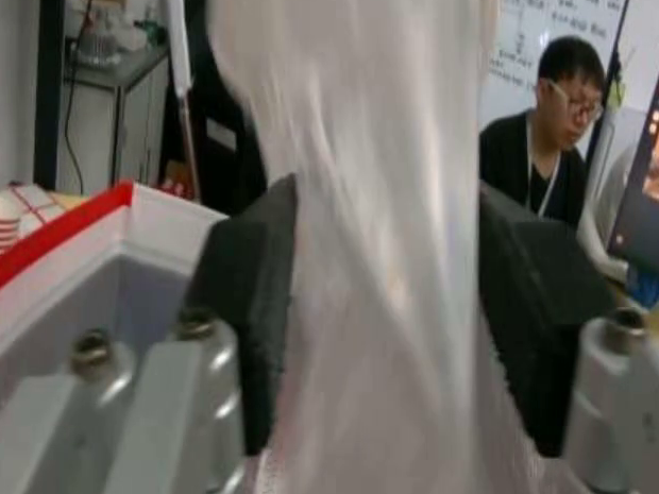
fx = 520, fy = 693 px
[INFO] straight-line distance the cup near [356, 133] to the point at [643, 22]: 109.0 inches
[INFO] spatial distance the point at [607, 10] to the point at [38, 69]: 91.6 inches
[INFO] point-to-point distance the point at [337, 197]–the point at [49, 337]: 6.3 inches
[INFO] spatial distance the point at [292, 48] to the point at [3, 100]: 44.2 inches
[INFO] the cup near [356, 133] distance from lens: 4.9 inches
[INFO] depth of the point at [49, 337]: 8.7 inches
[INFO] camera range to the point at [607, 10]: 90.7 inches
